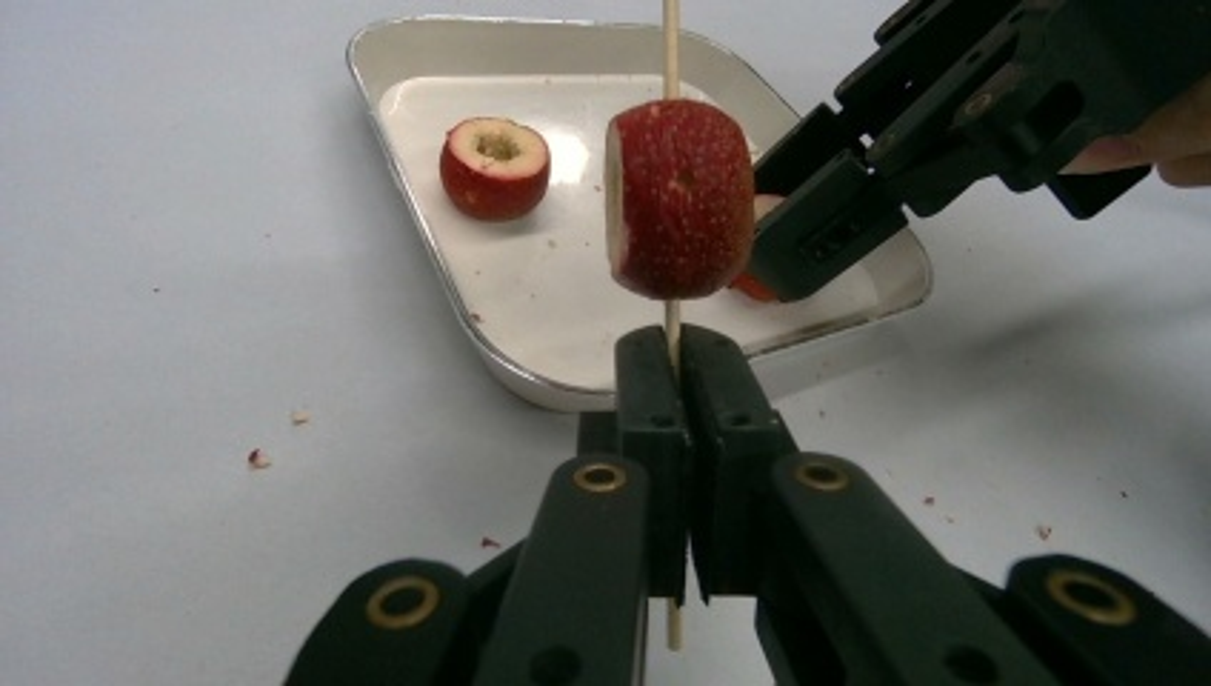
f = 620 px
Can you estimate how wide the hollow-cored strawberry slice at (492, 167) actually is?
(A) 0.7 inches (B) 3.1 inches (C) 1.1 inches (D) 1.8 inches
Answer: C
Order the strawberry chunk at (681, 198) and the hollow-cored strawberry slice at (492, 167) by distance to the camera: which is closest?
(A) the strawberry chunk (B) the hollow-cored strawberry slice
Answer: A
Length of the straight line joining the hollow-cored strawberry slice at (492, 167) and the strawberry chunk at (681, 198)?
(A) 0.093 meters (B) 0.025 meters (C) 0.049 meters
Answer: A
